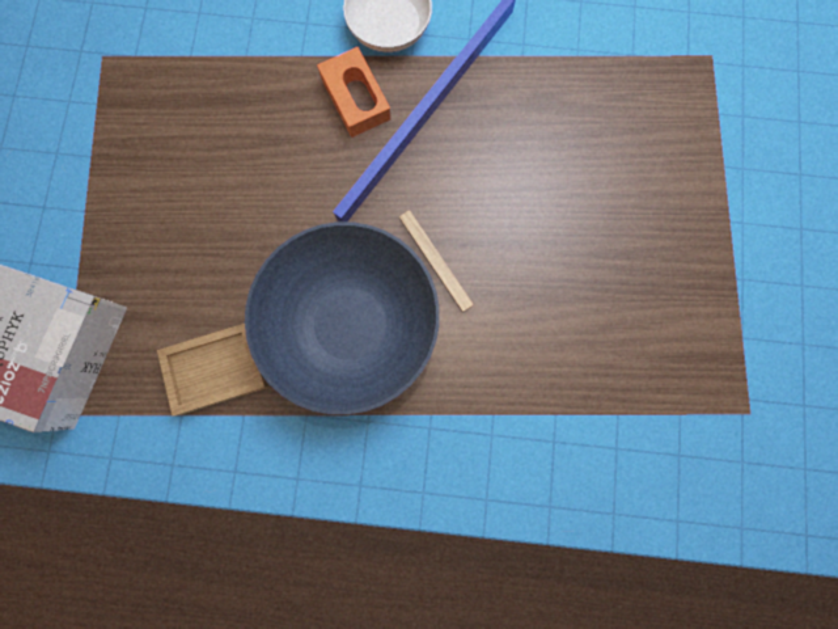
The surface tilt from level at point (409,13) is 1°.
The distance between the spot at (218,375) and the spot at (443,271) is 229 mm.
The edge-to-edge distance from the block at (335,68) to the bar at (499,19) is 21 mm.
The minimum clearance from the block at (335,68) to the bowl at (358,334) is 113 mm.
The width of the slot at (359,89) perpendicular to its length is 22 mm.
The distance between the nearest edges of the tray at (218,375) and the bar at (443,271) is 173 mm.
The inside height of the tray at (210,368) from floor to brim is 8 mm.
